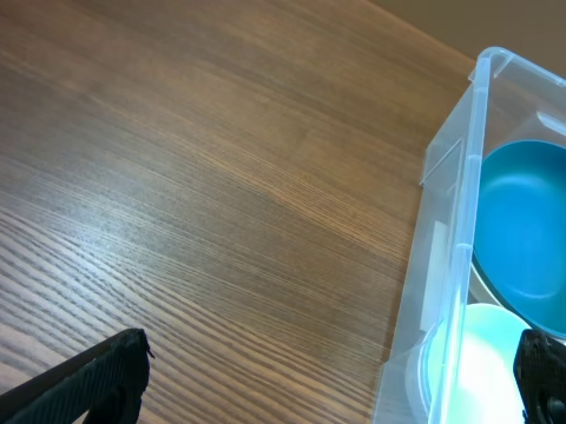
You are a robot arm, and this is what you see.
Is the blue bowl at pixel x=560, y=251 beyond where the jaws end up after a 20 cm advance along their pointing direction?

Yes

Would you say the blue bowl at pixel x=560, y=251 is left or right of the gripper?

Right

